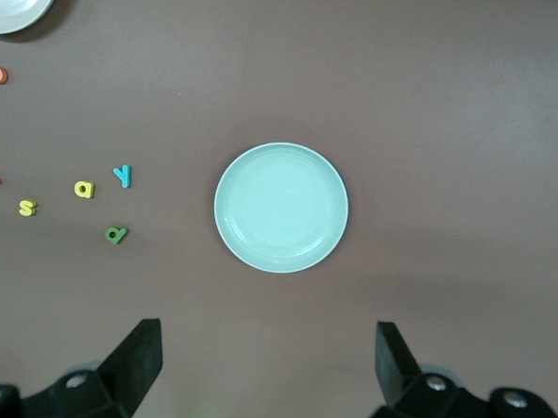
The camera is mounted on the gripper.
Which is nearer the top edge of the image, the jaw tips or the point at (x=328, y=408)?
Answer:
the jaw tips
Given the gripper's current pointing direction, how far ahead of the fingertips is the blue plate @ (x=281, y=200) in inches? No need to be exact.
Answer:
16in
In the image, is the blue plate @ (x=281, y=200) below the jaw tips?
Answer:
no
